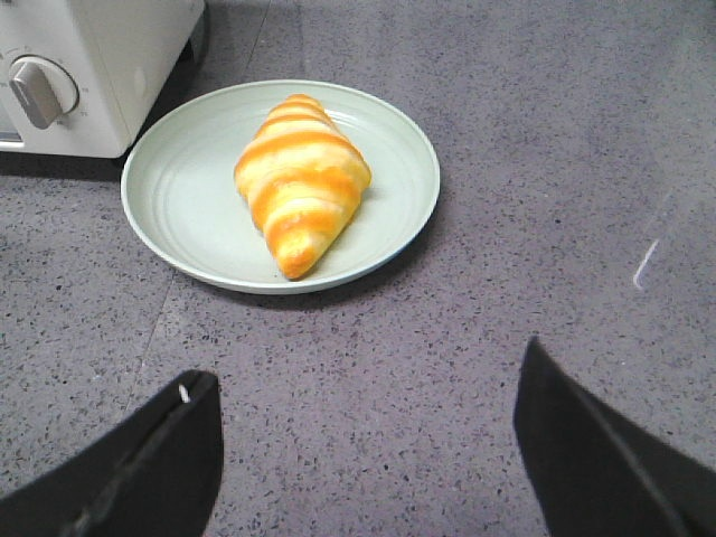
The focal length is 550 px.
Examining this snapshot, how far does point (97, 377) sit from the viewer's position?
0.279 metres

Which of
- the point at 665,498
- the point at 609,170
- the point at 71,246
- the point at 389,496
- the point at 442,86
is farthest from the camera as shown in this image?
the point at 442,86

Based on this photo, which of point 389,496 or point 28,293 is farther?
point 28,293

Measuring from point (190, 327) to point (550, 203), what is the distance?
24.3cm

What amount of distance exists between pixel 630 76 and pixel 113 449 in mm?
517

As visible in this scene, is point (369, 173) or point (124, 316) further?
point (369, 173)

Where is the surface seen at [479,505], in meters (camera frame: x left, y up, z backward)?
(-0.054, -0.109, -0.242)

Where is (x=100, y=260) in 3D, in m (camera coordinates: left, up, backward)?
(0.151, -0.003, -0.329)

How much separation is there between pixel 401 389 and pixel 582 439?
0.643 feet

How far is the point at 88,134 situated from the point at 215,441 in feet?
0.927

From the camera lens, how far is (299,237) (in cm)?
30.5

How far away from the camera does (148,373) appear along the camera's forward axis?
0.281 m

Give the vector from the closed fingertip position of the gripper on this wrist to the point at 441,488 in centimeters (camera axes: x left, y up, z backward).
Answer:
(-3.6, -7.1, -13.0)

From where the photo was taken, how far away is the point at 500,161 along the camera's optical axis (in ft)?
1.312

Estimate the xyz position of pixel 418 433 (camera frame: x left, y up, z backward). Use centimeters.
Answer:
(-3.1, -8.5, -26.3)

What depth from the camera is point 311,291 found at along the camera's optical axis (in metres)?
0.317

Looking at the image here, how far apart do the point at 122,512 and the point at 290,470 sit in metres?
0.187

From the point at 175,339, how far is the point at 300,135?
0.446 ft

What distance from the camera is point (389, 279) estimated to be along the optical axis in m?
0.325

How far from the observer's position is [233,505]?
24.0 centimetres

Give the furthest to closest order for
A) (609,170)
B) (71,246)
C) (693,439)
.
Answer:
(609,170) → (71,246) → (693,439)

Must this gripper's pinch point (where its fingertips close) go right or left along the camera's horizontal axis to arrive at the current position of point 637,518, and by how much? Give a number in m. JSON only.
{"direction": "right", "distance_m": 0.032}

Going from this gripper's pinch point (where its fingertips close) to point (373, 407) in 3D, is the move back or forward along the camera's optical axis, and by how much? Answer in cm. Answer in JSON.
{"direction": "forward", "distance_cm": 15.4}

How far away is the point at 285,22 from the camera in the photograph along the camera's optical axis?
1.743ft

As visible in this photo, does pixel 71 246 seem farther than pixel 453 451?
Yes

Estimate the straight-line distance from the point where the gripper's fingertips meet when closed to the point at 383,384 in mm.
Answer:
166

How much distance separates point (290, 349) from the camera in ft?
0.957
